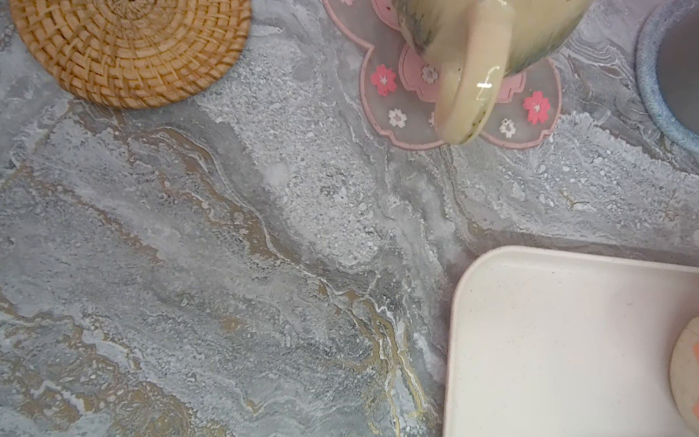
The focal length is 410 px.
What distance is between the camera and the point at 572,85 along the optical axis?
0.803ft

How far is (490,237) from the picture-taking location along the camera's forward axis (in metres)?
0.226

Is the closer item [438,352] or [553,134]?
[438,352]

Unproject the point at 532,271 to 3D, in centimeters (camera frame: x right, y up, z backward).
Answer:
(10.4, -2.8, -21.8)

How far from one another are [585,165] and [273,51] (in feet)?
0.621

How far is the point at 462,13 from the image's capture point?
0.171 metres

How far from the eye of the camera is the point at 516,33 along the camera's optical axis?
0.557 ft

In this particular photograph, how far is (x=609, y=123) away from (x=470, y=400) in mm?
180

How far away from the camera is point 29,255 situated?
0.223 metres

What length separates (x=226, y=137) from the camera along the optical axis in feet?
0.771

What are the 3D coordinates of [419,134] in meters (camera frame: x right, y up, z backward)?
(0.041, 0.043, -0.235)

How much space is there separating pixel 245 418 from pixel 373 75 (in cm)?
18.2

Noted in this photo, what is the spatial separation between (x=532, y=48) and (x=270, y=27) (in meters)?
0.141

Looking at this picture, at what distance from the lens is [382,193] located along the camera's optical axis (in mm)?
231

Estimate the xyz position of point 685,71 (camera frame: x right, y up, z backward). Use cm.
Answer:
(19.9, 8.3, -22.2)

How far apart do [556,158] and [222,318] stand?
20.4 cm

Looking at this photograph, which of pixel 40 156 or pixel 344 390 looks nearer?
pixel 344 390

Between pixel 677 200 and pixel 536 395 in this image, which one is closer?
pixel 536 395

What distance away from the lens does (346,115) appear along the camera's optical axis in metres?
0.238

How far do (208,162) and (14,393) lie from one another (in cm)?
13.1

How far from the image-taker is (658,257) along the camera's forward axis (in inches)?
8.85
